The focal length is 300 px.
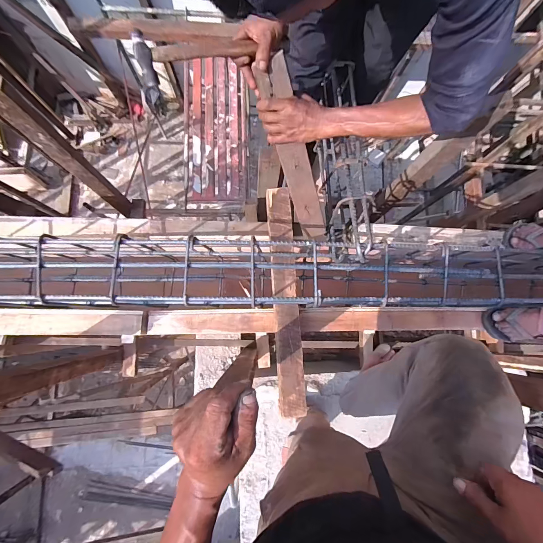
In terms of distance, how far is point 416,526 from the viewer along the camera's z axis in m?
0.365

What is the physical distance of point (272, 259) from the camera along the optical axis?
2.825ft

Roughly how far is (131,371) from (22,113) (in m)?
0.892

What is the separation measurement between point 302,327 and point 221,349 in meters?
0.889

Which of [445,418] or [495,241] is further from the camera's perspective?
[495,241]

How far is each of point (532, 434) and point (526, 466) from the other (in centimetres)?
113.9

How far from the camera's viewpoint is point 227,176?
2474 mm

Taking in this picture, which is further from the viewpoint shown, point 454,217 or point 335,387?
point 454,217

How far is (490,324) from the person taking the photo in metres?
0.877

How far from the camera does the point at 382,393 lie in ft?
2.284

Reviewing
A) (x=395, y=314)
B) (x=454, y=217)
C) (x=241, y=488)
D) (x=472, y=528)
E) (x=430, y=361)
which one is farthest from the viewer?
(x=454, y=217)

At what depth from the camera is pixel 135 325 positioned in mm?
828

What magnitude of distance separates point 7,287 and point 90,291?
30.4cm

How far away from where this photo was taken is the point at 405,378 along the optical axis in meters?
0.616

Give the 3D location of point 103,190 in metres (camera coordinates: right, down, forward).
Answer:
(-0.602, -0.288, 1.136)

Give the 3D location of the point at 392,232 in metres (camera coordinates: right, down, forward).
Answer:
(0.383, -0.119, 0.937)

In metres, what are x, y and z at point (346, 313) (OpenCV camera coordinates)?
(0.227, 0.126, 0.885)

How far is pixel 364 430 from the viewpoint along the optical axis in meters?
1.170

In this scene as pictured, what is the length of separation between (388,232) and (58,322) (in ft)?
3.196

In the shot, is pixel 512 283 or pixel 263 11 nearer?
pixel 263 11

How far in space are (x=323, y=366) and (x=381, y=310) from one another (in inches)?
32.80

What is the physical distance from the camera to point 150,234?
89.3 cm

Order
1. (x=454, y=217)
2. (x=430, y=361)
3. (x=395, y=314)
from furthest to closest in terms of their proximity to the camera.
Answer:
1. (x=454, y=217)
2. (x=395, y=314)
3. (x=430, y=361)
